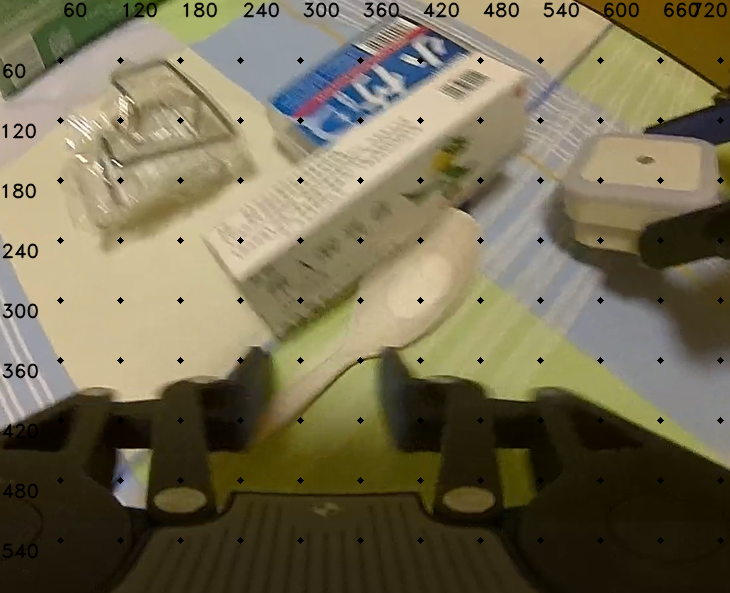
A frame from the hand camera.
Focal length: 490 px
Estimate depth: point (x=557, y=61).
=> 26.2 centimetres
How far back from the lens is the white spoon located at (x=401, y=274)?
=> 17.9 centimetres
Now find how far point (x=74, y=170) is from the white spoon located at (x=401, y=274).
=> 14.1 centimetres
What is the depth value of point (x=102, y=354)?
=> 16.3 centimetres
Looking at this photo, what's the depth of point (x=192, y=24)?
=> 25.7 centimetres
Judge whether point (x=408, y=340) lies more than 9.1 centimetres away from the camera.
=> Yes
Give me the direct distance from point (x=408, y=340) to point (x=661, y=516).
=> 12.3 centimetres
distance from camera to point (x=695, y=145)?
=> 15.7 centimetres
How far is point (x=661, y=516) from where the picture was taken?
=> 5.5 centimetres
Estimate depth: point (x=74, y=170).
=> 17.6 centimetres
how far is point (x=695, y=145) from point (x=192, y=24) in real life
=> 28.1 centimetres
